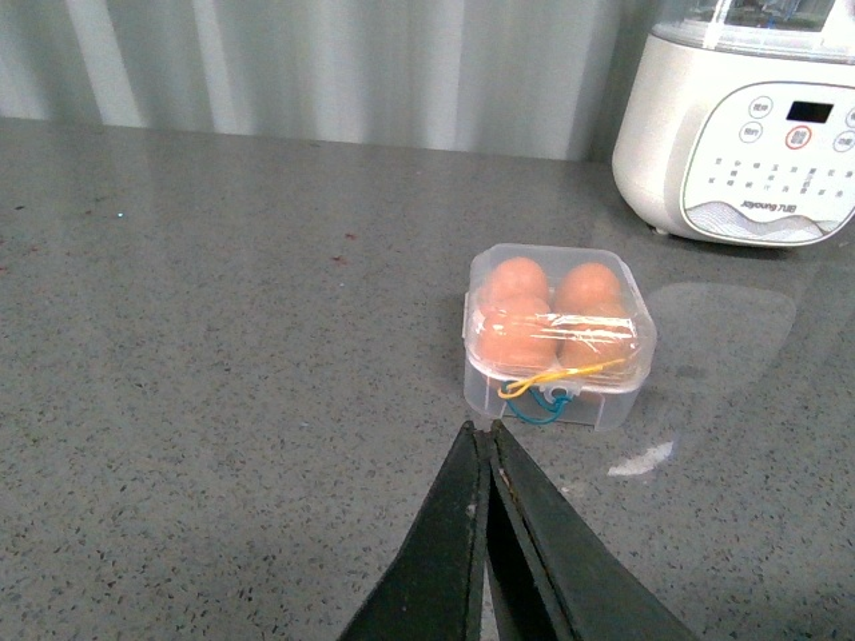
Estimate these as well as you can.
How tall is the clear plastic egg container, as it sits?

2.5 inches.

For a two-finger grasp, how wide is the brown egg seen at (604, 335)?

1.4 inches.

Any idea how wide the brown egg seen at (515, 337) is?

1.5 inches.

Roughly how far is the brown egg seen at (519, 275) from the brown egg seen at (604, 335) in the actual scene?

2.6 inches.

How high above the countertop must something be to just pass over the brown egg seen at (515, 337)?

2.4 inches.

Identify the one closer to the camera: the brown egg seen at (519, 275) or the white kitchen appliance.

The brown egg.

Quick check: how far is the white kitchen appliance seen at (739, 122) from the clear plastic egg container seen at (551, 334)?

11.4 inches.

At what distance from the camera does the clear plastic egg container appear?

10.7 inches.

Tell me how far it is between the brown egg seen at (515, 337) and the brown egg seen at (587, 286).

2.6 inches.

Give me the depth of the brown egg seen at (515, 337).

10.8 inches.

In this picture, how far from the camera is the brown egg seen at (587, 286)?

12.1 inches.

